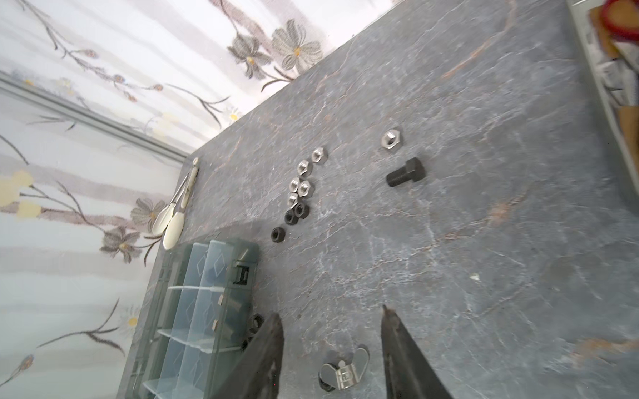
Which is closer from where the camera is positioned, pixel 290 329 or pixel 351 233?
pixel 351 233

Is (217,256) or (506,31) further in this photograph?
(217,256)

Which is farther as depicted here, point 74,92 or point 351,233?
point 74,92

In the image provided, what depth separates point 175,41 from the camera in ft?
1.672

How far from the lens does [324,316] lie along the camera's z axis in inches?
11.84

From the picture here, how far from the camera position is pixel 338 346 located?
0.278 meters

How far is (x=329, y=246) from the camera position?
0.326 meters

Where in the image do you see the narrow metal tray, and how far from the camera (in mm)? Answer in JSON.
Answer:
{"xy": [602, 96], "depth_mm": 162}

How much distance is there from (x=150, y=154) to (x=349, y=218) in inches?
31.38

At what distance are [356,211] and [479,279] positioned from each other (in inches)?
5.83

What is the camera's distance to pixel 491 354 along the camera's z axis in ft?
0.622

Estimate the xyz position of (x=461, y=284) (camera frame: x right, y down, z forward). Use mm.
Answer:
(128, 72, 215)

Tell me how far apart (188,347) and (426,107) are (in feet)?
1.507

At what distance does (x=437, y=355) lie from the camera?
213 millimetres

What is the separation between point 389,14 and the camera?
382 mm

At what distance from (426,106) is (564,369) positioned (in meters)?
0.253

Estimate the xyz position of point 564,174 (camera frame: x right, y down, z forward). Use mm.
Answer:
(199, -19, 187)

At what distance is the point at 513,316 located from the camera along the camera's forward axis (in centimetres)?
18.6
